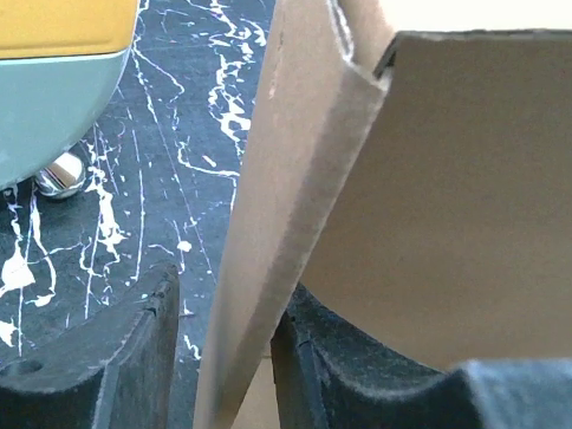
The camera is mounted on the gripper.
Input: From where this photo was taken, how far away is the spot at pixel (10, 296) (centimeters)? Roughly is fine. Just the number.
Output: 21
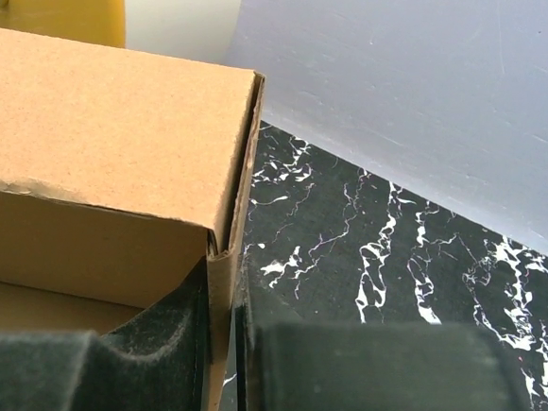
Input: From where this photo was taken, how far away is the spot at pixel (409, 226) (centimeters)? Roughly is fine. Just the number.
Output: 44
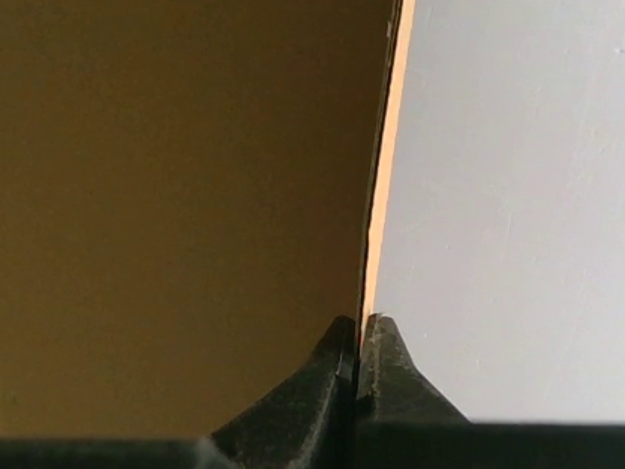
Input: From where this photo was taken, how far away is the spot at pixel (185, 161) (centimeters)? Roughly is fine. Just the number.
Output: 17
